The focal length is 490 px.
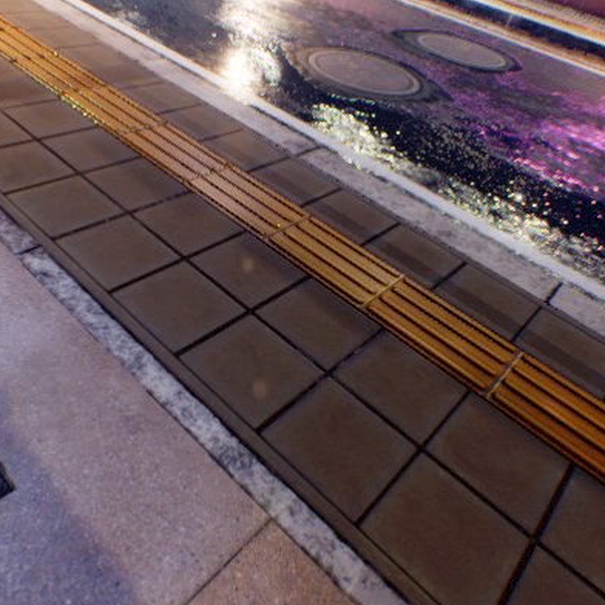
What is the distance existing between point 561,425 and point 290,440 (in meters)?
0.89

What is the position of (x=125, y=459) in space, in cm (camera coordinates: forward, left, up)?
(118, 44, -39)

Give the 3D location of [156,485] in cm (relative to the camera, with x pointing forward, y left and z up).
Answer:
(115, 36, -45)

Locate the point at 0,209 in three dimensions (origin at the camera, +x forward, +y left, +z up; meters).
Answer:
(1.76, 1.14, 0.35)

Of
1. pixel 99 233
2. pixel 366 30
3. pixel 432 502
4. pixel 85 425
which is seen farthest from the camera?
pixel 366 30

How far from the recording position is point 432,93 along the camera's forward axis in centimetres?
469

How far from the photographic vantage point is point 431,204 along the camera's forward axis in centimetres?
305

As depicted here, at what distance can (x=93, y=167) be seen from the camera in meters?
2.12

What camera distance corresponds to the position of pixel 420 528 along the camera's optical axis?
1253 millimetres

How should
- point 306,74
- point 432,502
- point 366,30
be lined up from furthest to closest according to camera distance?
point 366,30 → point 306,74 → point 432,502

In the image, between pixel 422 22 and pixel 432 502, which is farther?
pixel 422 22

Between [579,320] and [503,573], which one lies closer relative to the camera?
[503,573]

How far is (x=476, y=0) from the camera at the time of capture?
7812 millimetres

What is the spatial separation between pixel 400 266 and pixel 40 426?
1.48m

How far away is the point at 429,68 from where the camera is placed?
17.4ft

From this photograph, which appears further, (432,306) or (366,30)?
(366,30)

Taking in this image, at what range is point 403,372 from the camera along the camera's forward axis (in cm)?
165

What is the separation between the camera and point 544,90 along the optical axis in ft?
18.3

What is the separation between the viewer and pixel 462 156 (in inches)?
146

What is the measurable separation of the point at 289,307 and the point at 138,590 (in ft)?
3.29

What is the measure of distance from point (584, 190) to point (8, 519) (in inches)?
156

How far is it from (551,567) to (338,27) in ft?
19.5

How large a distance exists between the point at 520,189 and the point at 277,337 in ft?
8.47
